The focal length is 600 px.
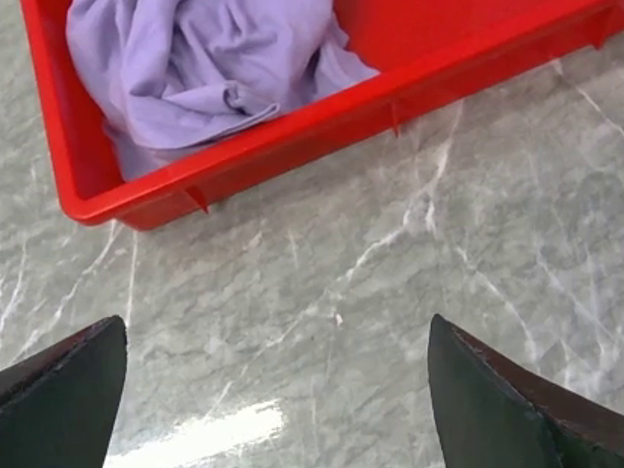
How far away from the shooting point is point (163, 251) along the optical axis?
1.429 ft

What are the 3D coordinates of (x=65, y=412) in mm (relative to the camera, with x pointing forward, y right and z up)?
(108, -46, -34)

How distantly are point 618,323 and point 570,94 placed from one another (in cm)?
15.9

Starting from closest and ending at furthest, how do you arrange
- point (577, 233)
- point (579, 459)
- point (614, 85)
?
point (579, 459) < point (577, 233) < point (614, 85)

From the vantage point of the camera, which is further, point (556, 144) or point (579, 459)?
point (556, 144)

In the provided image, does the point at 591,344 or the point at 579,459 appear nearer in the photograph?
the point at 579,459

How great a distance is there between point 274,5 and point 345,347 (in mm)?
247

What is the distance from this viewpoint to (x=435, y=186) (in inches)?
16.08

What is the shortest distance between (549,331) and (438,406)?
254 mm

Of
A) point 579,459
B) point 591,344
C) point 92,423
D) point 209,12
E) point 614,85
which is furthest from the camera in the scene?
point 209,12

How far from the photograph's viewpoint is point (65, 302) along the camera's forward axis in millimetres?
439

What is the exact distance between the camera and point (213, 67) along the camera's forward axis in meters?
0.42

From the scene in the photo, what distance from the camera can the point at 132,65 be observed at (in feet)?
1.30

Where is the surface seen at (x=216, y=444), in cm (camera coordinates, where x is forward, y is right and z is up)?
(38.0, -6.2, -13.7)

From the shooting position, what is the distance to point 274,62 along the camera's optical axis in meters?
0.42

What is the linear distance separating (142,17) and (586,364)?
37.1cm

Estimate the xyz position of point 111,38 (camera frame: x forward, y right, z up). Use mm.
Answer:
(446, -151, 147)

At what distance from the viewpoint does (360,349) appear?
38.2 centimetres

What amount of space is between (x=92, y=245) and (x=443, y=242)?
26.1cm

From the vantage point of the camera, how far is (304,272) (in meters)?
0.41

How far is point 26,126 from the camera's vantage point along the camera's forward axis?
505mm

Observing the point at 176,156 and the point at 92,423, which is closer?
the point at 92,423

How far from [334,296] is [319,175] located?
0.09 meters
